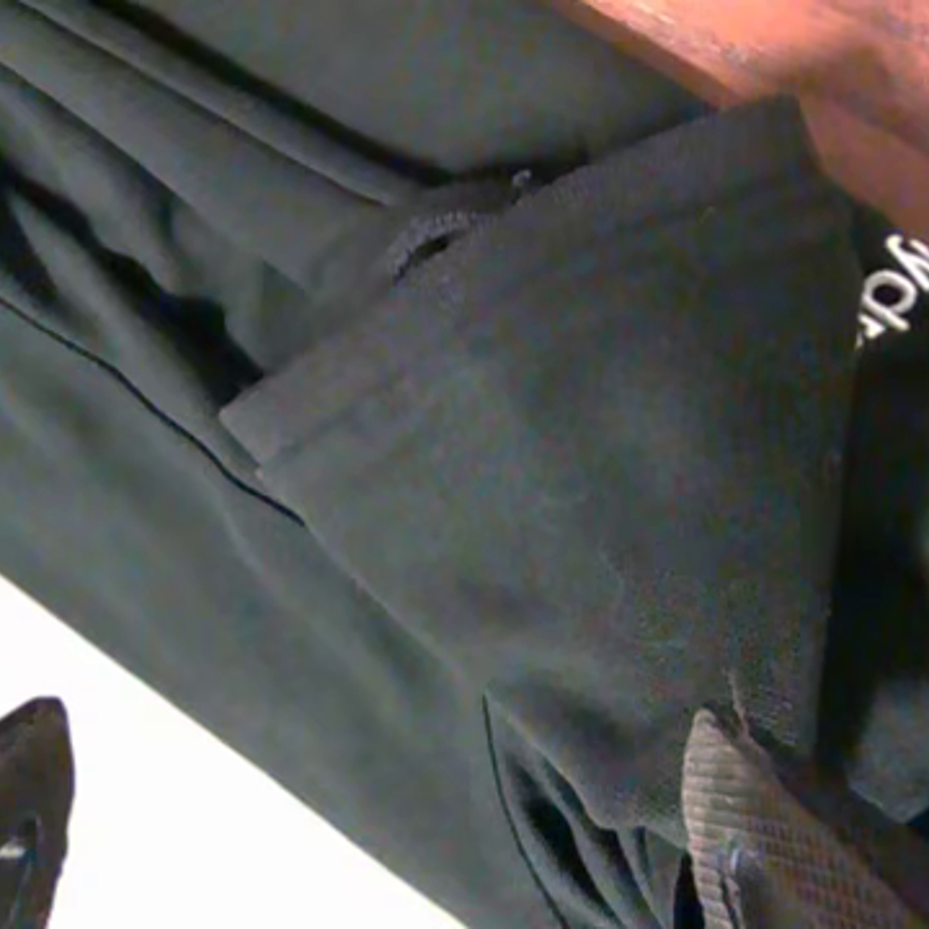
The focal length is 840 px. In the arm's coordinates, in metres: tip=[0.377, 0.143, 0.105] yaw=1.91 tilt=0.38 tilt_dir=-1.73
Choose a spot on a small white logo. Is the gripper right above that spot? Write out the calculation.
Small white logo: pixel (899, 279)
Spot straight below the gripper: (503, 559)
Gap right in the picture: about 0.066 m
Gap up in the picture: about 0.052 m
Picture right, in the arm's axes = (cos(yaw), sin(yaw)) = (cos(1.91), sin(1.91)) = (-0.333, 0.943)
Picture up, in the arm's axes = (-sin(yaw), cos(yaw)) = (-0.943, -0.333)
Move = gap right * picture right + gap up * picture up = 0.066 * (-0.333, 0.943) + 0.052 * (-0.943, -0.333) = (-0.071, 0.045) m
Target = tip + move = (0.377, 0.143) + (-0.071, 0.045) = (0.306, 0.188) m
Distance to move = sqrt((-0.071)^2 + 0.045^2) = 0.084 m
Lined up (within 0.02 m)? 0.084 >= 0.02, so no
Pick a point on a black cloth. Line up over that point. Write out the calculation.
Black cloth: pixel (597, 491)
Spot straight below the gripper: (503, 559)
Gap right in the picture: about 0.016 m
Gap up in the picture: about 0.016 m
Picture right, in the arm's axes = (cos(yaw), sin(yaw)) = (cos(1.91), sin(1.91)) = (-0.333, 0.943)
Picture up, in the arm's axes = (-sin(yaw), cos(yaw)) = (-0.943, -0.333)
Move = gap right * picture right + gap up * picture up = 0.016 * (-0.333, 0.943) + 0.016 * (-0.943, -0.333) = (-0.020, 0.010) m
Target = tip + move = (0.377, 0.143) + (-0.020, 0.010) = (0.357, 0.153) m
Distance to move = sqrt((-0.020)^2 + 0.010^2) = 0.022 m
Lined up before moving (within 0.02 m)? 0.022 >= 0.02, so no
